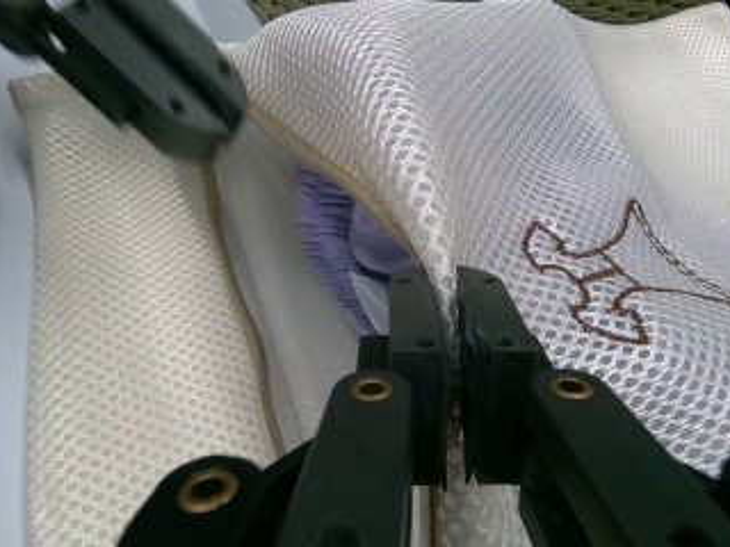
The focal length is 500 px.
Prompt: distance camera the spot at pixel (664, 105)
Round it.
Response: 11 in

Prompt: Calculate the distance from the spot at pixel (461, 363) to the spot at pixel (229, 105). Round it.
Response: 3 in

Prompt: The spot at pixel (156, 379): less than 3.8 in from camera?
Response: Nope

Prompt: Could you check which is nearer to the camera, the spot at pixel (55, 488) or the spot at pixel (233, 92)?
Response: The spot at pixel (233, 92)

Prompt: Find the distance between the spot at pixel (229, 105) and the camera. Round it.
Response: 5 in

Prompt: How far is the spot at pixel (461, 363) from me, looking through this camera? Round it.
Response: 3 in

